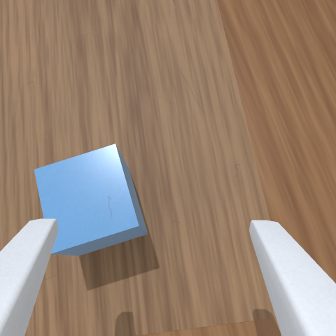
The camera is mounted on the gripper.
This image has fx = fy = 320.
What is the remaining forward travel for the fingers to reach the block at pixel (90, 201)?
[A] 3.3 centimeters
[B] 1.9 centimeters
A
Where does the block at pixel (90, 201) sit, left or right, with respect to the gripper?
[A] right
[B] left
B
